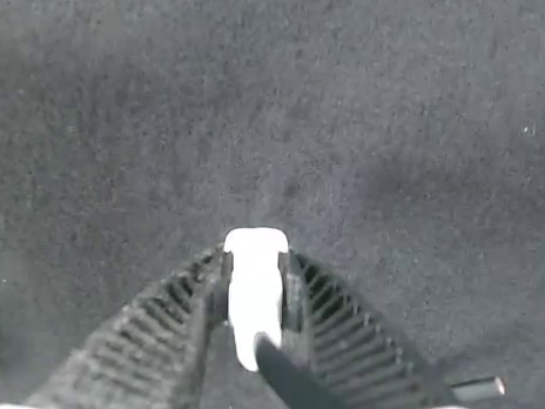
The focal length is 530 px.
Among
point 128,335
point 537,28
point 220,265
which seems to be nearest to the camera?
point 128,335

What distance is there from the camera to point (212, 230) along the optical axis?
189mm

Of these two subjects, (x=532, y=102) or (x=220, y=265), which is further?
(x=532, y=102)

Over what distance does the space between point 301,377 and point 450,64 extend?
0.397 feet

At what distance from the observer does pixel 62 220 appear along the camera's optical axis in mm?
193

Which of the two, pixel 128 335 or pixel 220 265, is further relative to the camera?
pixel 220 265

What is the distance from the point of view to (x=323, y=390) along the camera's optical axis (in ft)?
0.275

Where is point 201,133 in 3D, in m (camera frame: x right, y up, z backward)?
(-0.024, 0.024, -0.181)

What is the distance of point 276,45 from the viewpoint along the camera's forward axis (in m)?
0.172

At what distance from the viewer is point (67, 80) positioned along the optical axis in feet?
0.594

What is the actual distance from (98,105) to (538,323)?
16.9 centimetres

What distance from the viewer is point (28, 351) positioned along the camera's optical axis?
20.6cm

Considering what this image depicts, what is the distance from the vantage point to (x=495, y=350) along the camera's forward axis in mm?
189

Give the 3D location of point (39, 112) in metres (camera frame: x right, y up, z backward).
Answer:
(-0.080, 0.032, -0.185)

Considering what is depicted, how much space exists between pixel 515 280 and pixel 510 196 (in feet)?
0.096

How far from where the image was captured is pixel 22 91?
183 mm

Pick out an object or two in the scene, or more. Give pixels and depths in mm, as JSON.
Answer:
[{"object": "white two-prong plug", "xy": [257, 297], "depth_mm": 119}]

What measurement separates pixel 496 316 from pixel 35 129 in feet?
0.565
